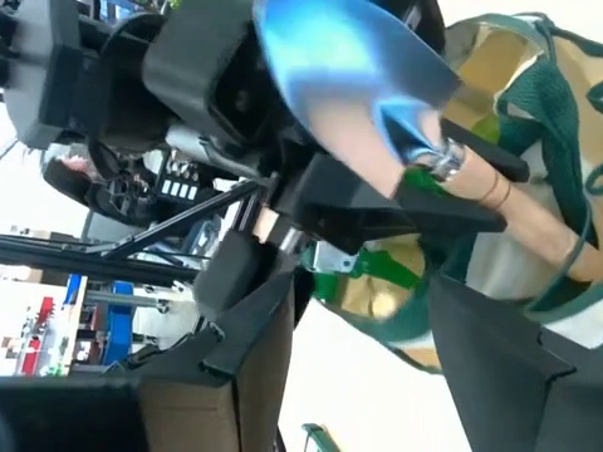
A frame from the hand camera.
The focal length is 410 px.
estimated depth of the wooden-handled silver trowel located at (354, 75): 0.12 meters
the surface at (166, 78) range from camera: 0.15 meters
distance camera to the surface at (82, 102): 0.18 meters
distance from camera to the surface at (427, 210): 0.15 meters
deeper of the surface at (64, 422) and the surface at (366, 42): the surface at (366, 42)
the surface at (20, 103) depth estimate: 0.18 meters
